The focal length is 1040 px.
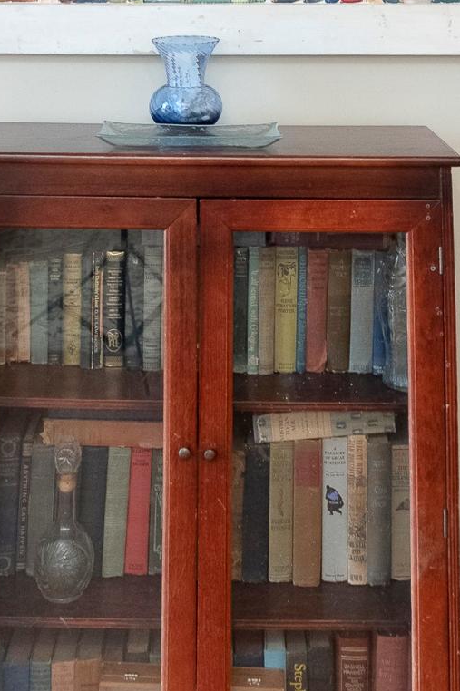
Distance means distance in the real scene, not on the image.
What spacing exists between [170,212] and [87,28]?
1.81 ft

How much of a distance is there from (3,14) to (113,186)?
573mm

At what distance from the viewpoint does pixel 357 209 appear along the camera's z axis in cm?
166

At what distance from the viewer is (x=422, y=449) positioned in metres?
1.69

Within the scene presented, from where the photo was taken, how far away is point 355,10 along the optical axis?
1992 mm

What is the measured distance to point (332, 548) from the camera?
1.74 m

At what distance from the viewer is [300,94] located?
2.04 meters

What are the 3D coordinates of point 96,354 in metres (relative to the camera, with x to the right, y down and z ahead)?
(-0.22, 0.01, 1.68)

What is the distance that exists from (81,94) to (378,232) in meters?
0.71

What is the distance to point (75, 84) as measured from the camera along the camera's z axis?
202 centimetres

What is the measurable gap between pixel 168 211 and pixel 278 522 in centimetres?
54

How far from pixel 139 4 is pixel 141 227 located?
22.6 inches

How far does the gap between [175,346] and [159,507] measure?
0.26 metres

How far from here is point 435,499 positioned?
1692 millimetres

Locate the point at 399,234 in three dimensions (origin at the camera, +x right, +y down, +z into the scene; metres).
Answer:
(0.27, -0.18, 1.67)

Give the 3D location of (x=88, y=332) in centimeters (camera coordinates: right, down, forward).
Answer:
(-23, -2, 168)

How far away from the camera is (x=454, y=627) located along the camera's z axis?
5.57 feet

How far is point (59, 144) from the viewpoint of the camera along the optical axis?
170cm
